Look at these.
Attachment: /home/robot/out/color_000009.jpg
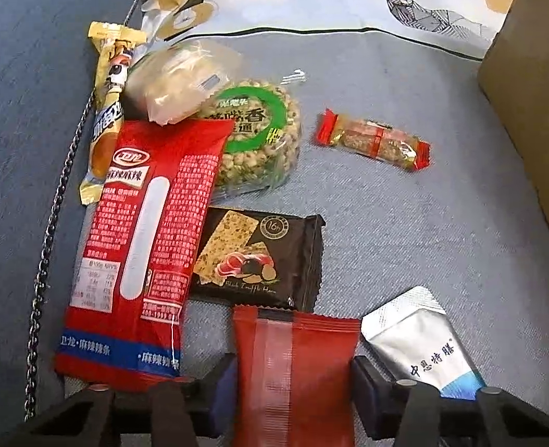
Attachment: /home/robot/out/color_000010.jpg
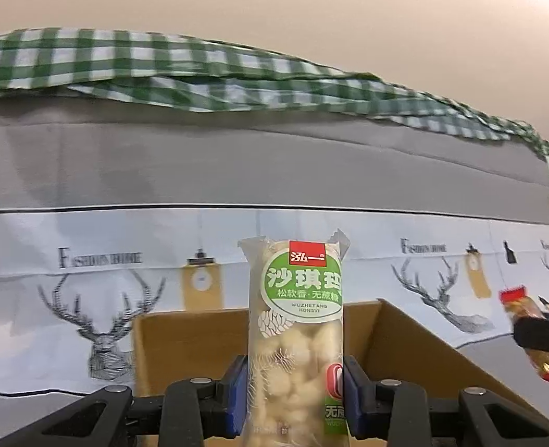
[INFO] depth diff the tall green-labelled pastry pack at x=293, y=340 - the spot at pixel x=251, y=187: -48.8 cm.
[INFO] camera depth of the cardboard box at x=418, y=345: 37.2 cm.
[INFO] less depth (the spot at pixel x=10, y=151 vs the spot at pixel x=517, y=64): The spot at pixel x=10, y=151.
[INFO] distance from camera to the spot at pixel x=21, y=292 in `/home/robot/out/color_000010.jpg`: 45.5 cm.
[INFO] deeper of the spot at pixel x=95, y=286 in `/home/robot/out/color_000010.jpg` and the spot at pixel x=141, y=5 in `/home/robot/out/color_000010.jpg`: The spot at pixel x=141, y=5 in `/home/robot/out/color_000010.jpg`.
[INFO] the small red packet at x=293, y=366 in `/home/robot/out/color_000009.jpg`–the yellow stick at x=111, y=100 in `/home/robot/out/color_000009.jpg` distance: 17.1 cm.
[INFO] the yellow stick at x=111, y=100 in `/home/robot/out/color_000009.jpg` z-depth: 20.0 cm.
